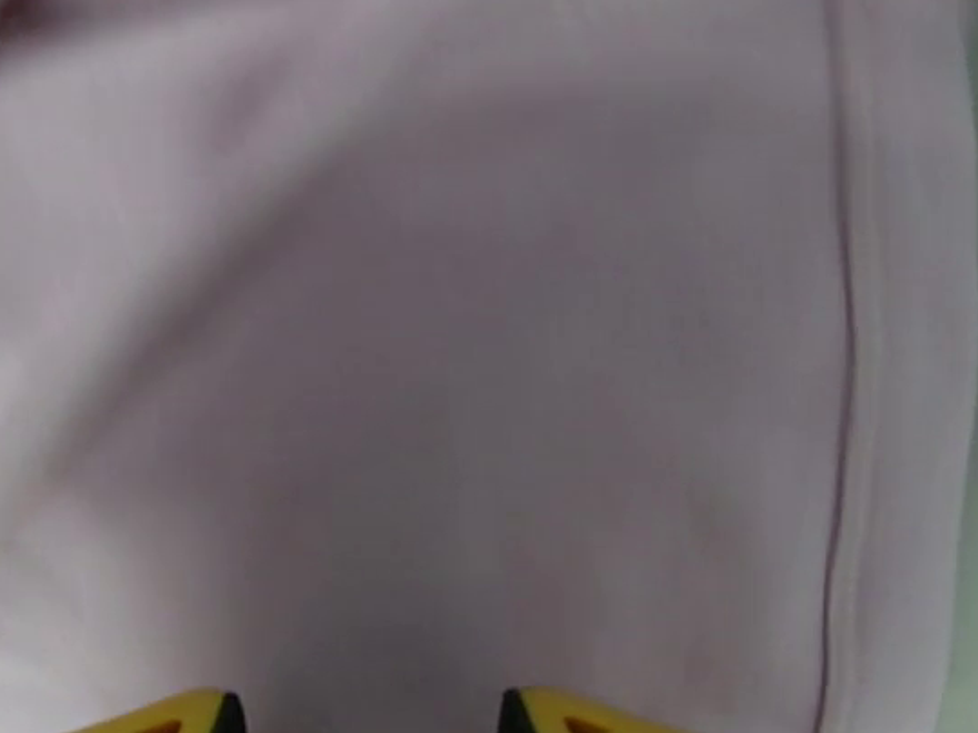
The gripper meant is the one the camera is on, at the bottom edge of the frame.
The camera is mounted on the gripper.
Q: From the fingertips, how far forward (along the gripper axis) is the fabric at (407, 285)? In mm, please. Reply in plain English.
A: Along where the gripper points, the separation between its tips and the fabric at (407, 285) is 28 millimeters.
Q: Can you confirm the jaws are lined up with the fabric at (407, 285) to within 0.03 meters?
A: No
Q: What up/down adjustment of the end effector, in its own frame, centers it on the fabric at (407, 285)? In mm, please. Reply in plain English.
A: The gripper's vertical error to the fabric at (407, 285), expressed in its own frame, is 49 millimeters up.
